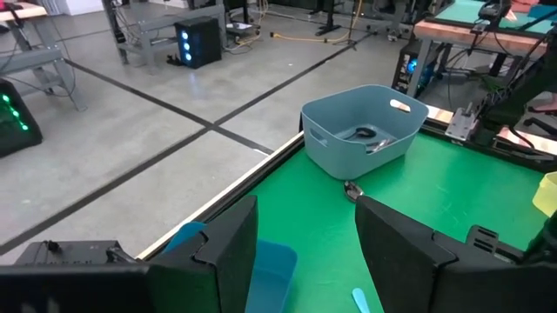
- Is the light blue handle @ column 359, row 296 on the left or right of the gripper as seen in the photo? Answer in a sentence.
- The side of the gripper that the light blue handle @ column 359, row 296 is on is the right.
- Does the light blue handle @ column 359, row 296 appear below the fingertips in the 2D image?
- Yes.
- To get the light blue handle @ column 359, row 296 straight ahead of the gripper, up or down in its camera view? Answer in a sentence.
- To line up on the light blue handle @ column 359, row 296, the camera view shows the gripper should go down.
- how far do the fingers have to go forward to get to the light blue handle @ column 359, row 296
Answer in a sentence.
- In the gripper's forward direction, the gap from the tips to the light blue handle @ column 359, row 296 measures 22.2 centimeters.
